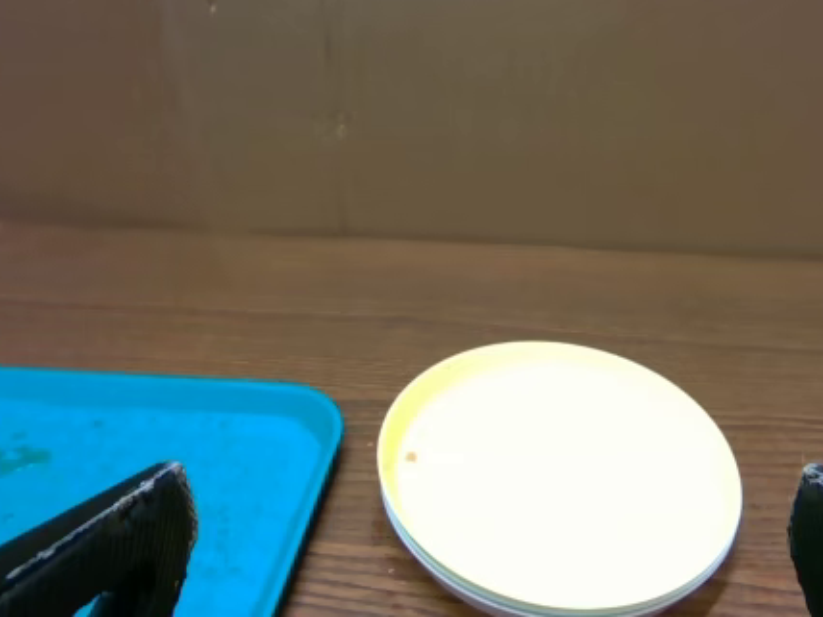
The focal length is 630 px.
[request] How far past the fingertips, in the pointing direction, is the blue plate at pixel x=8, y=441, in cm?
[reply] 20.9 centimetres
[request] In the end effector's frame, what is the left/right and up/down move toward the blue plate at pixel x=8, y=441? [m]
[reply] 0.279 metres left and 0.168 metres down
